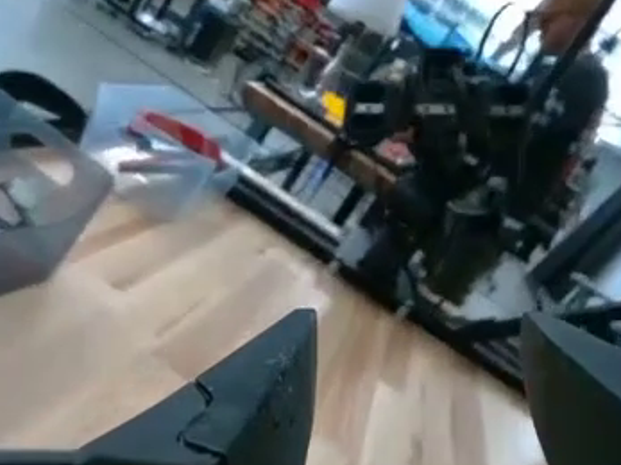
**Question:** Compute the depth of the spot at column 362, row 16 in camera coordinates. (Unit: inches) Just the number.
**Answer:** 82.9

**Question:** Where along the depth axis is the spot at column 333, row 84, counting from the camera, in inches? Just the number.
**Answer:** 83.8

**Question:** Tell me the distance from the viewpoint to the spot at column 38, row 365. (Unit: inches) Just the number.
**Answer:** 14.0

**Question:** Please verify whether the lens is less than 2 in from the spot at column 174, row 405. Yes or no?
**Answer:** No

**Question:** Estimate how far from the lens the spot at column 29, row 152 is. (Unit: inches) Just the number.
**Answer:** 18.3

